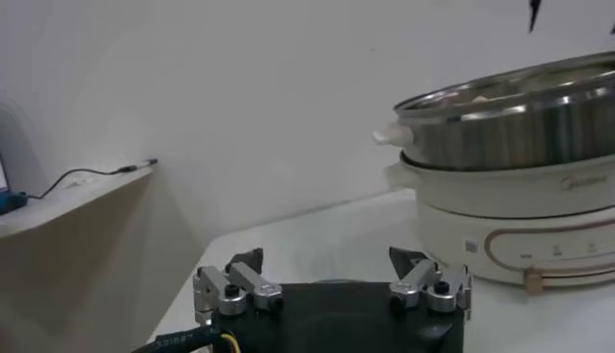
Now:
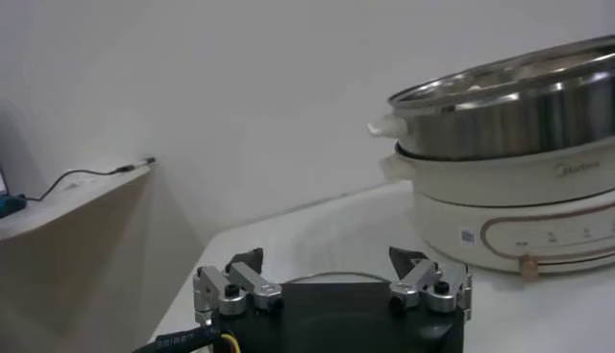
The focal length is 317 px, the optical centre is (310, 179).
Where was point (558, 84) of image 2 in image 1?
[565, 98]
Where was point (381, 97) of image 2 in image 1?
[387, 105]
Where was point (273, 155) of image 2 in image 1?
[276, 160]
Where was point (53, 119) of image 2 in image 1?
[57, 117]
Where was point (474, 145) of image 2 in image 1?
[480, 156]
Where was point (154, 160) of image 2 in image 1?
[156, 161]
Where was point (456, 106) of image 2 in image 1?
[462, 117]
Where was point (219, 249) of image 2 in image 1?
[219, 251]
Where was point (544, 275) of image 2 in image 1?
[548, 289]
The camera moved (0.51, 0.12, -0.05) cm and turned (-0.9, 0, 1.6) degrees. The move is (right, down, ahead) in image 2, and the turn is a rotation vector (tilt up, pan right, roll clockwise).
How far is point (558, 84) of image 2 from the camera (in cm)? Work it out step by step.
In image 1: (565, 98)
Lens distortion: small
With the camera's turn undone = (565, 98) rotated by (0.9, 0, -1.6) degrees = (564, 86)
Parallax in x = 564 - 558 = 6 px, too small to triangulate
Depth by eye: about 27.2 cm
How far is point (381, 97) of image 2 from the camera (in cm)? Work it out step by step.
In image 1: (387, 105)
Lens distortion: small
With the camera's turn undone = (387, 105) rotated by (0.9, 0, -1.6) degrees = (385, 98)
Parallax in x = 385 - 381 = 4 px, too small to triangulate
Depth by eye: about 70.4 cm
